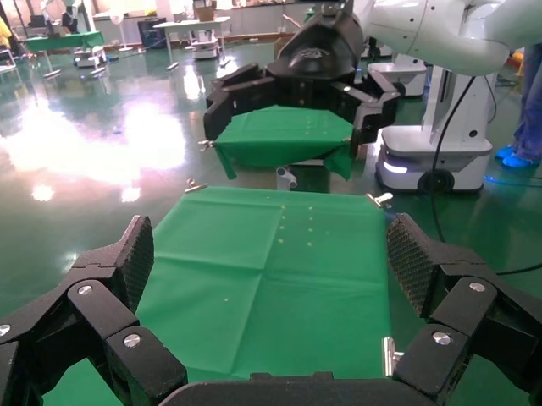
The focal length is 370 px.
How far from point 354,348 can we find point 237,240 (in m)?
0.395

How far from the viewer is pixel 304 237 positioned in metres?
0.961

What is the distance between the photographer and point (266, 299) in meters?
0.776

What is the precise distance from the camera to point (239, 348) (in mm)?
671

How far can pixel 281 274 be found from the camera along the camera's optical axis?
84.0cm

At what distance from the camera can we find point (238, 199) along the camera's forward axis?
111.2 centimetres

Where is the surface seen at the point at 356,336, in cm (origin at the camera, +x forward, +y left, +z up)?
(70.0, -15.9, -25.1)

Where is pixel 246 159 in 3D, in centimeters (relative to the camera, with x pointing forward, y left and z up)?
(164.4, 11.4, 19.4)

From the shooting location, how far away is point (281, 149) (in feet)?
5.237

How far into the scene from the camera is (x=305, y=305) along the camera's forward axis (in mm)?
761

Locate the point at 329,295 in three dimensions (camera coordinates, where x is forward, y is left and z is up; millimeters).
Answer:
(785, -121, -196)

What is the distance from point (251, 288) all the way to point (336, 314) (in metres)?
0.186

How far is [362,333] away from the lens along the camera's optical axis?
0.702m

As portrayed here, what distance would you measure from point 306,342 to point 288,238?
316 millimetres

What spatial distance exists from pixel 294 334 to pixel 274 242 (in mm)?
284

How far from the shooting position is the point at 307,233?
38.40 inches

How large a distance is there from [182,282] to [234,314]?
14.8 centimetres

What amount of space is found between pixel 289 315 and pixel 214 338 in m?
0.155
